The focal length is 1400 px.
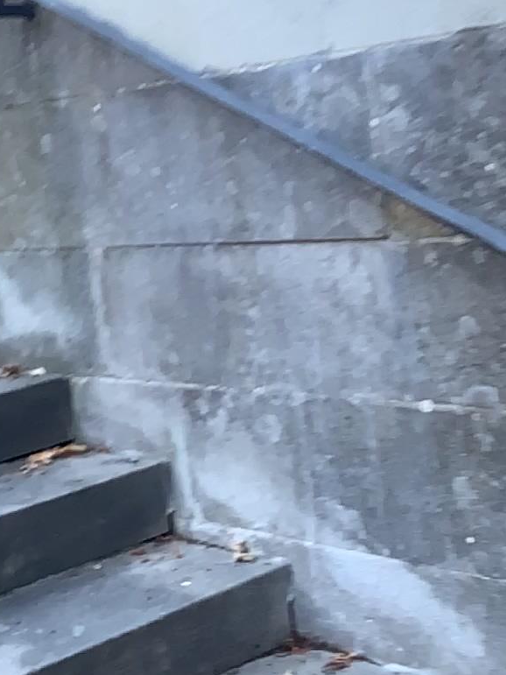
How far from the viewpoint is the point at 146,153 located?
275 cm

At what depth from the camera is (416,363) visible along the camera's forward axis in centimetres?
230

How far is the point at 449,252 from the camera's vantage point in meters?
2.22

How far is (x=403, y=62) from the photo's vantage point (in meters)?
2.22

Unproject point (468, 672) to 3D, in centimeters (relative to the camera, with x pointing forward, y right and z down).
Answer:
(231, 35, 54)

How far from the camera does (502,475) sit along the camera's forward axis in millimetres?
2202

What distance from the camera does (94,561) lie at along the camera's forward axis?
270cm

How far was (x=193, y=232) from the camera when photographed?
268cm

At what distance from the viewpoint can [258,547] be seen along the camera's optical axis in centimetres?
267

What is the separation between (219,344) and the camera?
8.77 ft
